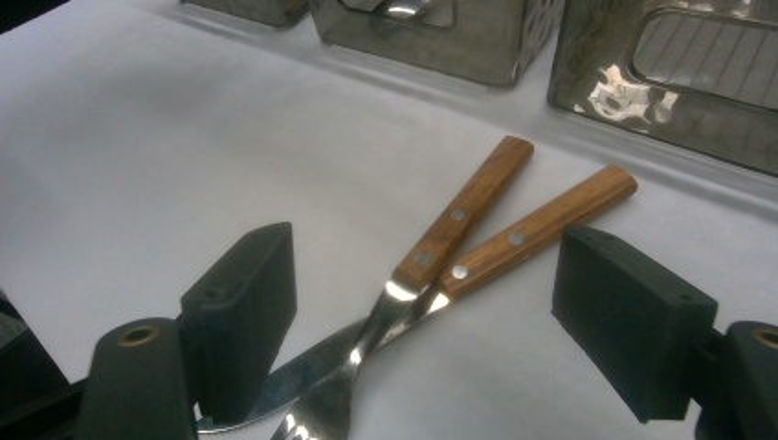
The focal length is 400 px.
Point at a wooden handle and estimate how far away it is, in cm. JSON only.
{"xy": [417, 270], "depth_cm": 14.9}
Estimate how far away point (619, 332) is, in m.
0.08
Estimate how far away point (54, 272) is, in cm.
20.1
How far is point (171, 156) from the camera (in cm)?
24.1
